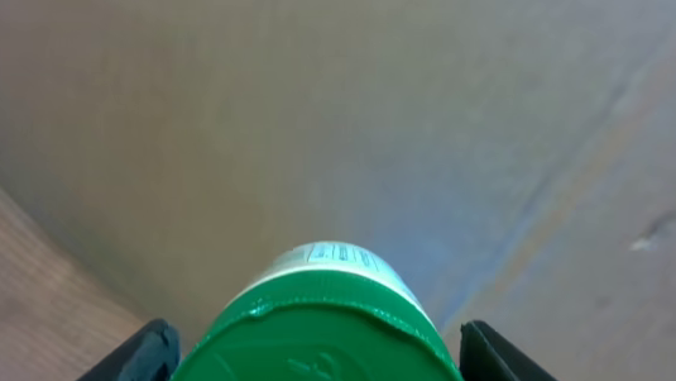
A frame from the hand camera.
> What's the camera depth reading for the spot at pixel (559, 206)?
18.0 centimetres
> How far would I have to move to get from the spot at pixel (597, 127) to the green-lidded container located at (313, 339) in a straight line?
15.5 centimetres
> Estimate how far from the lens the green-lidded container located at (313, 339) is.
6.8 centimetres
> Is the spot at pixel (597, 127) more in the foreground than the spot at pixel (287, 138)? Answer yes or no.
yes
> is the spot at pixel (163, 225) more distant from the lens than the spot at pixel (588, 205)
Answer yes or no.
yes
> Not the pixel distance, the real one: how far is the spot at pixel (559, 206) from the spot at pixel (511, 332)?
6.8 centimetres
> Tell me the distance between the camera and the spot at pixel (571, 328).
19.2 centimetres
